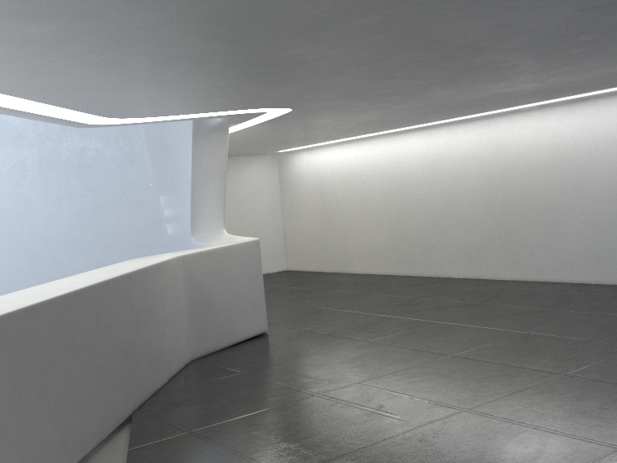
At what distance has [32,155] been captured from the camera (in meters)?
18.6

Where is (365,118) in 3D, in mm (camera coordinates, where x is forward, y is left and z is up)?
(14757, -1172, 2317)

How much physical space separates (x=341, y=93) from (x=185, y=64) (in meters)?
4.15

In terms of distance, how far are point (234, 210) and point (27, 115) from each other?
45.9ft

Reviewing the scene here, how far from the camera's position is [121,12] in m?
4.95

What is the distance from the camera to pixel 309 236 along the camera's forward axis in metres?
22.7

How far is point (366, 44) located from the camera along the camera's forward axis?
7386mm

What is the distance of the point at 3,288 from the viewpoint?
64.0 ft

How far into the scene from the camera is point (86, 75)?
22.4 feet

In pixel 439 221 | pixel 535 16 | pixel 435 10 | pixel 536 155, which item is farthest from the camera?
pixel 439 221

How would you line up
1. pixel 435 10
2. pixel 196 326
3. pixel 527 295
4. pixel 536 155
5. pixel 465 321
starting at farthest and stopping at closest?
pixel 536 155 → pixel 527 295 → pixel 465 321 → pixel 196 326 → pixel 435 10

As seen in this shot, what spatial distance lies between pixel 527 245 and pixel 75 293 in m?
11.7

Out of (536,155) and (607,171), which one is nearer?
(607,171)

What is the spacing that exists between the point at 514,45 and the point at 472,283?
371 inches

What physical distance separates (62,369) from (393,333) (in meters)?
6.40

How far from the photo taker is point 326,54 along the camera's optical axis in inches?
299

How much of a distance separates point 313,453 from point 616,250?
33.8 ft

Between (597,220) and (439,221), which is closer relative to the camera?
(597,220)

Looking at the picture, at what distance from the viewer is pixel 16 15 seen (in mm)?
4682

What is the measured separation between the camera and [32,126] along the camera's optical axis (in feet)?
60.6

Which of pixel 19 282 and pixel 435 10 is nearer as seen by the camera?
pixel 435 10

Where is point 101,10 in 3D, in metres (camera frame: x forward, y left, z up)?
(4.83, 1.42, 1.52)

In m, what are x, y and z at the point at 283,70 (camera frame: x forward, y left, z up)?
(8.21, 0.28, 1.85)
